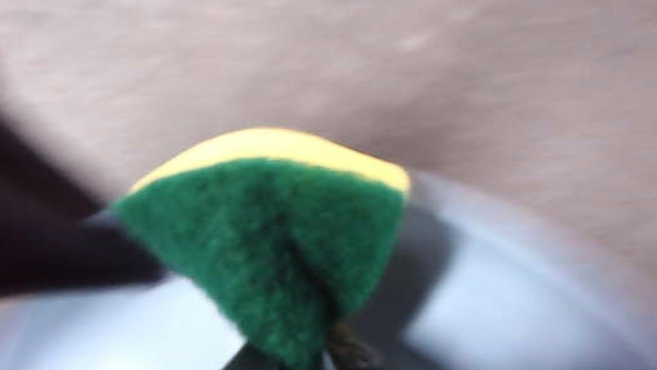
Question: How wide does the sponge at (x=269, y=243) measure?
Answer: 50 millimeters

Question: how far away is the sponge at (x=269, y=243) from the camera in this shot
Answer: 103 millimeters

